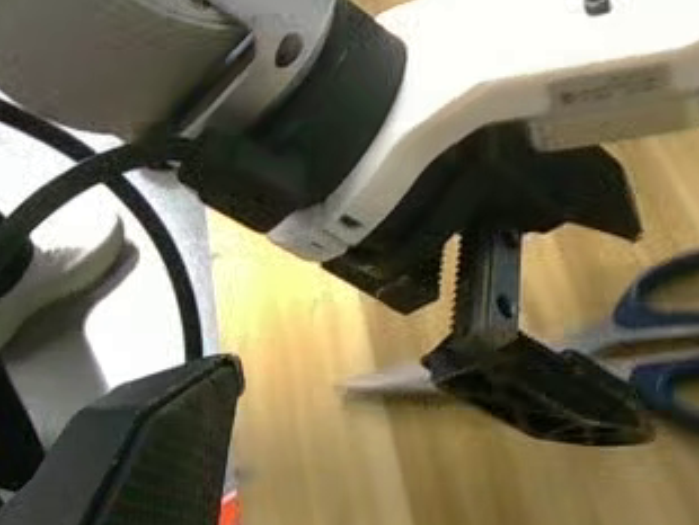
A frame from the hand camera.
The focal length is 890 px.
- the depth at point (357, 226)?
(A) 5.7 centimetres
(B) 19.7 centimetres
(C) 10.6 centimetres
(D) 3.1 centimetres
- B
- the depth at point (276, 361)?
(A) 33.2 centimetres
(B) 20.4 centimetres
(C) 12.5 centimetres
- A
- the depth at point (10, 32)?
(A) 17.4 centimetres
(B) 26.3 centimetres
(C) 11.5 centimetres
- A
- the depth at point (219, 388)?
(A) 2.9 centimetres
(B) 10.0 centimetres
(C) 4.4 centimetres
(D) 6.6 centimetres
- B
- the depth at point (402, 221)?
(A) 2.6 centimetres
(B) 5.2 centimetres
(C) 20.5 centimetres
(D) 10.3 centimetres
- C
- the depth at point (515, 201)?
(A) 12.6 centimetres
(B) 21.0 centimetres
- B
